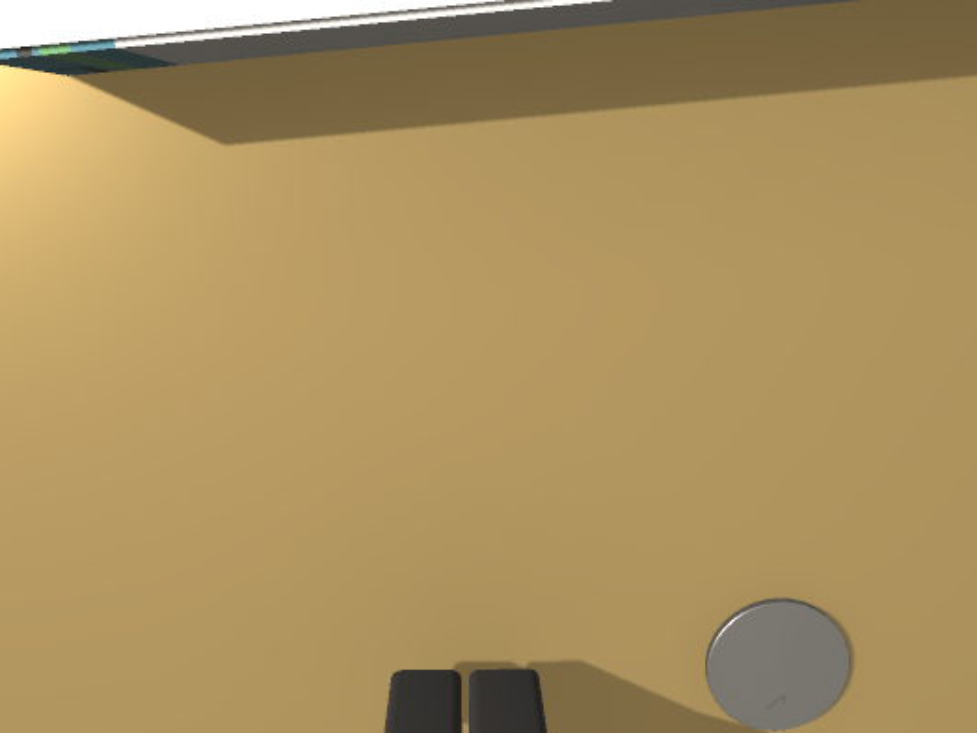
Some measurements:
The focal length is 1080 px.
Q1. How much reach is still needed along the approach axis to get level with the coin (cm)?
A1. It's 0.8 cm.

Q2. Is the coin on the gripper's right or left side?
A2. I'd say right.

Q3. How much left-right adjustment before the fingers are lined up with the surface at [354, 49] (cm)?
A3. My estimate is 1.6 cm to the left.

Q4. Current distance from fingertips to the surface at [693, 144] (cm)?
A4. That's about 9.2 cm.

Q5. Does the surface at [518, 151] lie closer than 21 cm to the tips of the claw? (yes/no)
A5. yes

